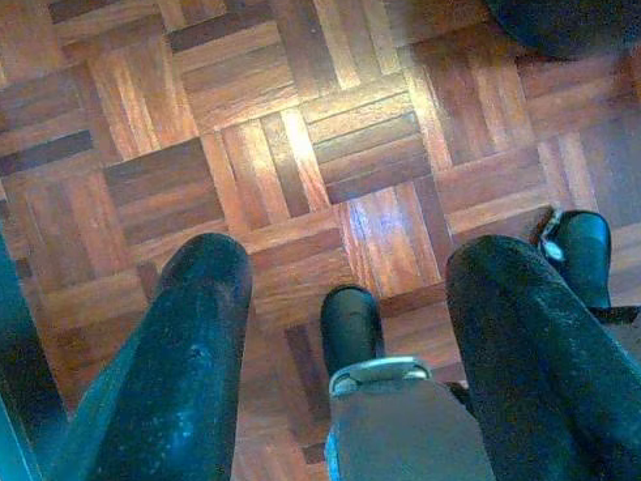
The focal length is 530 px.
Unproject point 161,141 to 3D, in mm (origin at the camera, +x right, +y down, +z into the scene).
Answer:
(-191, -118, 630)

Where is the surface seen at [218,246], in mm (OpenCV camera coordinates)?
(-17, 1, 89)

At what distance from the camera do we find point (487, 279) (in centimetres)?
8.8

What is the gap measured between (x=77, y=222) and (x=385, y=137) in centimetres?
38.6

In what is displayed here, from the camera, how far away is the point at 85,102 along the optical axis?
625 millimetres

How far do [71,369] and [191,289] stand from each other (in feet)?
2.191

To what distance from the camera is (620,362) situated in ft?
0.204

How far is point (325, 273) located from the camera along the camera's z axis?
64.2 centimetres

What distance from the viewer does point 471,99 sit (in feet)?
2.049

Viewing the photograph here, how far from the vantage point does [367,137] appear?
629mm

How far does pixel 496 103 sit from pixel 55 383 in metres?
0.636

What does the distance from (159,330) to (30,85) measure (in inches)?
26.58

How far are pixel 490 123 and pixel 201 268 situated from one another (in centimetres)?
60.6

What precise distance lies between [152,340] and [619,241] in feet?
2.254

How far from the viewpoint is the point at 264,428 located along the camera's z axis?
0.655 metres

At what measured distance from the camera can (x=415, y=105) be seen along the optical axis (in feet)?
2.052

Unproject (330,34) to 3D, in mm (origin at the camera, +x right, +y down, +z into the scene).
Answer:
(12, -240, 616)

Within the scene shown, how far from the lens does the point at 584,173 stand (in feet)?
2.071
